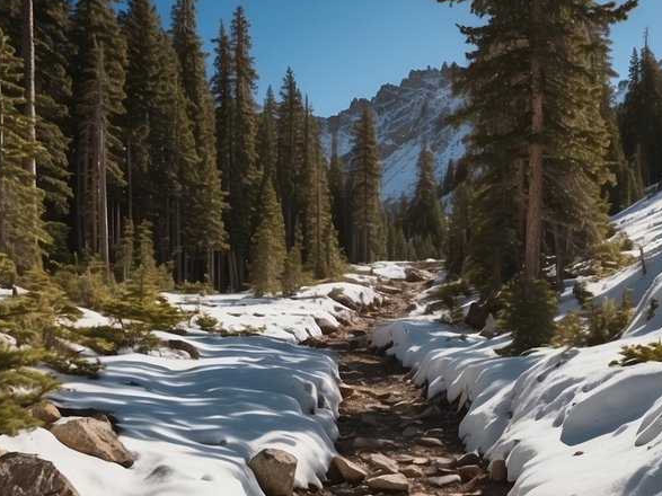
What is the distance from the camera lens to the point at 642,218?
31625 millimetres

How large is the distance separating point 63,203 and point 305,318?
12352 mm

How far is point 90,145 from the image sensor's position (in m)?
33.8

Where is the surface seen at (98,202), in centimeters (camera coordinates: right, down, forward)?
(-1134, -193, 3143)

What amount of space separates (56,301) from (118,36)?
27.7 meters

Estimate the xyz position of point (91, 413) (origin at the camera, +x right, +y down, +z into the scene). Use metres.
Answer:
(-2.96, 2.21, 7.39)

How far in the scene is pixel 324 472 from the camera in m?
7.38

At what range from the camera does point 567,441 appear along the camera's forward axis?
5528 millimetres

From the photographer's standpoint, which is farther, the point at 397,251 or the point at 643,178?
the point at 397,251

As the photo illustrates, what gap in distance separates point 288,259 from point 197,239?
9.21m

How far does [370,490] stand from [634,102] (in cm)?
6033

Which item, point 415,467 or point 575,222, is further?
point 575,222

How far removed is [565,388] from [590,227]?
9.64m

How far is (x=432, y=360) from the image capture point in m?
12.7

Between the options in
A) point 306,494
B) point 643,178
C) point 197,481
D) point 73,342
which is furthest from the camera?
point 643,178

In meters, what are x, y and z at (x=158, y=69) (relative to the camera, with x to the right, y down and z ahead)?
(-10.78, -11.60, 41.89)

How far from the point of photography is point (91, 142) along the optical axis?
111 feet

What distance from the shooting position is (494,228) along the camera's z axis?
17963mm

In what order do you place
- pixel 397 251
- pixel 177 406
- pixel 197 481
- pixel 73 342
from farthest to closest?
pixel 397 251
pixel 73 342
pixel 177 406
pixel 197 481

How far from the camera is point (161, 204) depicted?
42.5 m

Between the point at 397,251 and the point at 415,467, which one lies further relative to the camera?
the point at 397,251

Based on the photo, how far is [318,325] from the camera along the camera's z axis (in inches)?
914

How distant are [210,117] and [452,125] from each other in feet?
118
